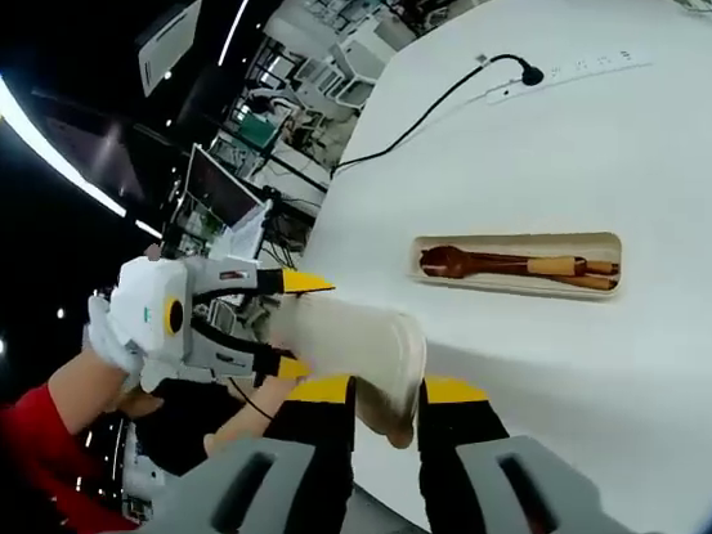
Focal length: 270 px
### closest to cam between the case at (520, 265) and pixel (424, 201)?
The case at (520, 265).

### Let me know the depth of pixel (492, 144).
About 30.9 centimetres.

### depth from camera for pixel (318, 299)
About 20.6 centimetres.

